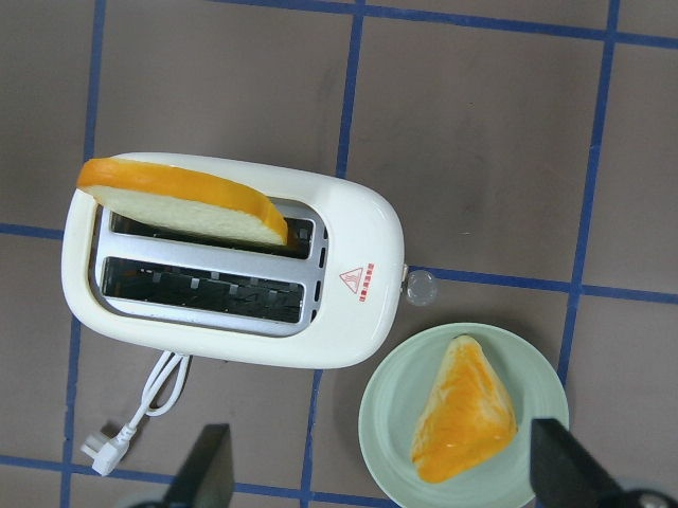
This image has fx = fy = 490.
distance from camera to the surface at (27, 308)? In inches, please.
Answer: 19.2 in or so.
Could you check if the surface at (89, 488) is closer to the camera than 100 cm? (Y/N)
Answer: Y
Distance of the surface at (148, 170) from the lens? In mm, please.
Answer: Its depth is about 236 mm.
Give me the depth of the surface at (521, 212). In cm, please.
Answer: It's about 47.4 cm away.
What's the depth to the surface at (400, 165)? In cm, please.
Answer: Close to 47.2 cm.
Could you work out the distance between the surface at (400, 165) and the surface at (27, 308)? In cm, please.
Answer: Estimated: 39.8 cm.
